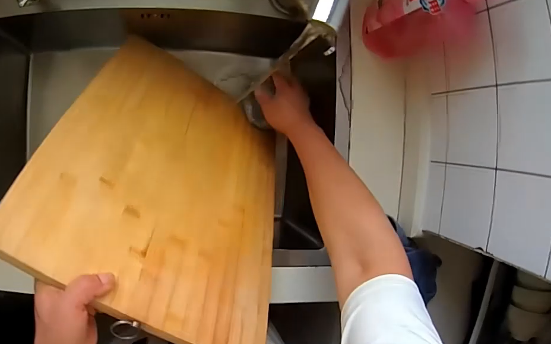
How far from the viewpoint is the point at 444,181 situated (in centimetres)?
49.7

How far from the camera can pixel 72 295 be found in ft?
0.818

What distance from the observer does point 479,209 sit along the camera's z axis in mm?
445

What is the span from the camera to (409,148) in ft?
1.834

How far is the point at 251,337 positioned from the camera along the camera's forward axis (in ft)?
1.234

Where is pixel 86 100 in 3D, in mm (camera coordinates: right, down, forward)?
(-224, -94, 396)

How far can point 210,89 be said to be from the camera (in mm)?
620

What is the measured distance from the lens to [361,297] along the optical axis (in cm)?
31.3

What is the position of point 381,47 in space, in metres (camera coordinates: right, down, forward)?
(0.174, -0.195, 0.537)

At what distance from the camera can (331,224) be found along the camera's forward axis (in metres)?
0.411

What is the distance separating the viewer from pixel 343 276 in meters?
0.370
